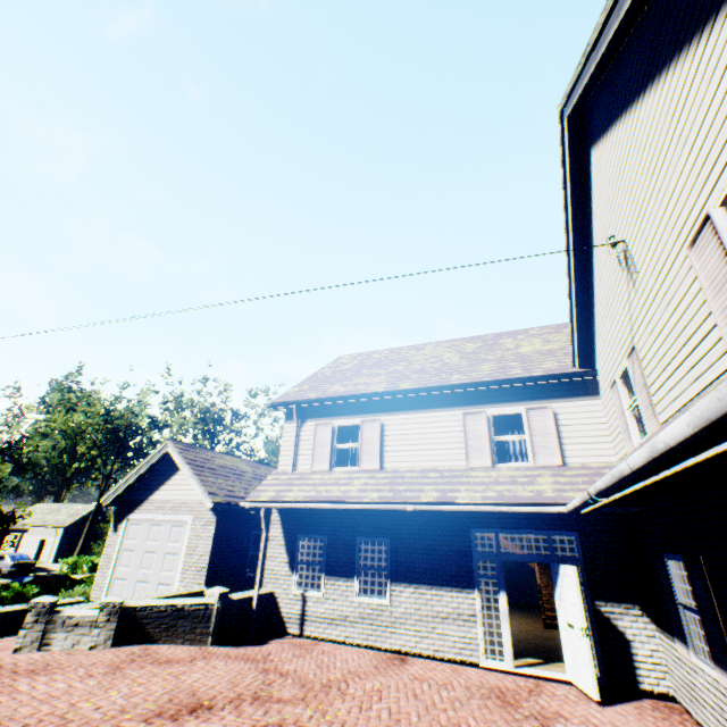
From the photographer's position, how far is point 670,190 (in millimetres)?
4738

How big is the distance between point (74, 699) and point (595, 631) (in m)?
9.85

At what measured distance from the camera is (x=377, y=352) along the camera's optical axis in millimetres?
18656

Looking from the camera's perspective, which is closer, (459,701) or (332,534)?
(459,701)

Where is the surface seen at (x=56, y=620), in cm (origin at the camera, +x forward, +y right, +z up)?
(781, -660, -553)

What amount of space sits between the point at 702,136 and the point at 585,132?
16.2 feet

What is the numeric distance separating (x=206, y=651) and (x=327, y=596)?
11.0ft

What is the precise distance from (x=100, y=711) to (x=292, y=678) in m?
3.28

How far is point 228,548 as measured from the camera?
13141 millimetres

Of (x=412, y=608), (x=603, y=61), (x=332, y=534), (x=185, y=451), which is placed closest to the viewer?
(x=603, y=61)

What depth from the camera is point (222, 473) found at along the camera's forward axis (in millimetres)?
14898

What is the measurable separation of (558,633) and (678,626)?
21.4ft

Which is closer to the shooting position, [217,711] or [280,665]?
[217,711]

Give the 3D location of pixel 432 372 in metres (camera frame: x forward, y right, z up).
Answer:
(12.98, 2.45, -0.30)

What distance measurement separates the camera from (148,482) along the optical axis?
1467 centimetres

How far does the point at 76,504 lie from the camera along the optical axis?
1660 inches

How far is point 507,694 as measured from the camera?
7.11 meters

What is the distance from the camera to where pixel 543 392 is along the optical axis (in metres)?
10.4

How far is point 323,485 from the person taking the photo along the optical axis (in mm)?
11023

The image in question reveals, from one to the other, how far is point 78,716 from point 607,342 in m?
11.6

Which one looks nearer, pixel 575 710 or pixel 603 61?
pixel 603 61

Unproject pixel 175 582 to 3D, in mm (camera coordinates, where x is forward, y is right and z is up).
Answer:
(12391, -6408, -7454)

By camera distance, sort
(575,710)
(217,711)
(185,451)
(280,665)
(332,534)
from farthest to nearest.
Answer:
(185,451)
(332,534)
(280,665)
(575,710)
(217,711)
